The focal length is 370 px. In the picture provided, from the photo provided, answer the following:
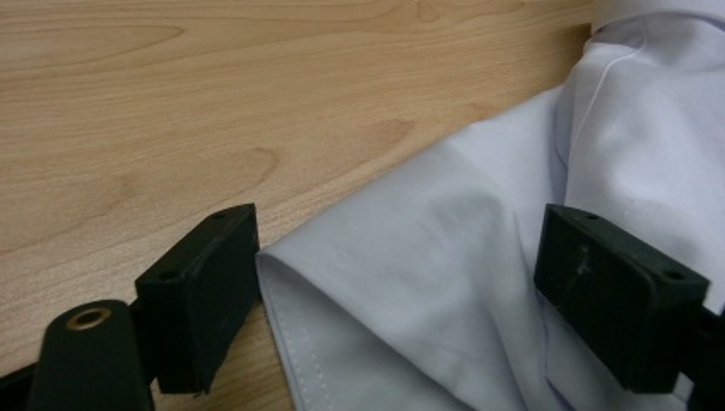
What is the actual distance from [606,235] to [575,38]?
156 mm

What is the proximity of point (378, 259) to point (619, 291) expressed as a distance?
50 mm

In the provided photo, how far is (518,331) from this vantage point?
0.091 m

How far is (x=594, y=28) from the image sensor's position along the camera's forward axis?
6.15 inches

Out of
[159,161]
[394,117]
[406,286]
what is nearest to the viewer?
[406,286]

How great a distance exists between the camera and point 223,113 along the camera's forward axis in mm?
125

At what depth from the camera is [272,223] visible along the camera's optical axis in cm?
11.1

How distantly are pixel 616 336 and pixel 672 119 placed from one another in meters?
0.073

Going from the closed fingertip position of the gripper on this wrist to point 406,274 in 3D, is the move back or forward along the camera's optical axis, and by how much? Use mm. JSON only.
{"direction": "back", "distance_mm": 21}

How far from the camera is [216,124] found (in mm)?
123

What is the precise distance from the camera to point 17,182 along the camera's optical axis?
0.102m

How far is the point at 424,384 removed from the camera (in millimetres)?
85

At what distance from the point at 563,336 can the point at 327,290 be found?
5.8cm

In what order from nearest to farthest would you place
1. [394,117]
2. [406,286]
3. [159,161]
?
[406,286] → [159,161] → [394,117]

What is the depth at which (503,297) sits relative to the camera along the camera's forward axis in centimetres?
9.4

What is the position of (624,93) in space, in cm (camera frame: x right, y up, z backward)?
(7.9, 3.4, -11.1)

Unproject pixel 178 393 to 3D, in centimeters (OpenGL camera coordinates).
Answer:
(-3.3, -3.3, -6.5)

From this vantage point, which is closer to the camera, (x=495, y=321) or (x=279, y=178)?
(x=495, y=321)

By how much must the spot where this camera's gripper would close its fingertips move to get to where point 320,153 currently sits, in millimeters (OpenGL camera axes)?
(-24, 25, -12)

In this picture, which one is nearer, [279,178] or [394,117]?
[279,178]

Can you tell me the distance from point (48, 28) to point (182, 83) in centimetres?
4.9

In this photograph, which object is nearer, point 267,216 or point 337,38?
point 267,216

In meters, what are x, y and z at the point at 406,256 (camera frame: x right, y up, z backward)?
(0.011, -0.013, -0.094)

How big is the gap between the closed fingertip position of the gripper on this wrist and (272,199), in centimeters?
3.9

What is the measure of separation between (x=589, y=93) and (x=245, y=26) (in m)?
0.127

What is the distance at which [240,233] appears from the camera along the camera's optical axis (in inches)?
3.22

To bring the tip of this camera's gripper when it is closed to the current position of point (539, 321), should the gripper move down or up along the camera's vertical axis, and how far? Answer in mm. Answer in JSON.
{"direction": "down", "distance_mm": 21}
